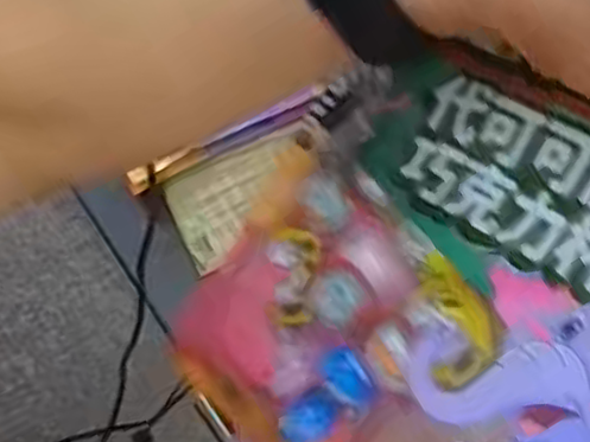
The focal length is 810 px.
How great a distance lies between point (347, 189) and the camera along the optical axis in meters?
0.323

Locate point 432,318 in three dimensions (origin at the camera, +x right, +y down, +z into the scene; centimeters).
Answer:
(5.1, 3.6, 28.9)

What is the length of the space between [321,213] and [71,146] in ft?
0.312

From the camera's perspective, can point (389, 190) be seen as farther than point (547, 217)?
Yes

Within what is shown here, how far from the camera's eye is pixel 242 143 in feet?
2.285

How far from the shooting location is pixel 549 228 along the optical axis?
26.1 cm

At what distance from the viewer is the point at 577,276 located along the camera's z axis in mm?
253

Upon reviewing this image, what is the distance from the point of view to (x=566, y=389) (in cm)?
25.5

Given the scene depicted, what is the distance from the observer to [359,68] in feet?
1.087

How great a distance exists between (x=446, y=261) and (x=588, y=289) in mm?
54

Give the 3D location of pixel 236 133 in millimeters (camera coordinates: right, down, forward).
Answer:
(-44, -71, 696)

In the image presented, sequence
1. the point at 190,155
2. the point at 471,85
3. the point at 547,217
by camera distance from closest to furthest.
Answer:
1. the point at 547,217
2. the point at 471,85
3. the point at 190,155

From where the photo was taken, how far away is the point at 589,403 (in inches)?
9.90

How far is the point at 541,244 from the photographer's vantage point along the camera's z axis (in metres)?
0.261

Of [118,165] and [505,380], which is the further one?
[118,165]

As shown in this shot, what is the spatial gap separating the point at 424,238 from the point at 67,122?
5.10 inches

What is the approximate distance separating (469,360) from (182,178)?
457 millimetres

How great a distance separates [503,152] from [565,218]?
0.034 m

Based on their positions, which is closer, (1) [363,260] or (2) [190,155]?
(1) [363,260]

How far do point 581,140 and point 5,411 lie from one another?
1278 mm

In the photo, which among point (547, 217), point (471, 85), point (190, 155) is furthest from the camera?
point (190, 155)

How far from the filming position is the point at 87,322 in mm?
1420

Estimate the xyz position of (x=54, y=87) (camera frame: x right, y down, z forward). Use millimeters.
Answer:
(-77, -43, 288)
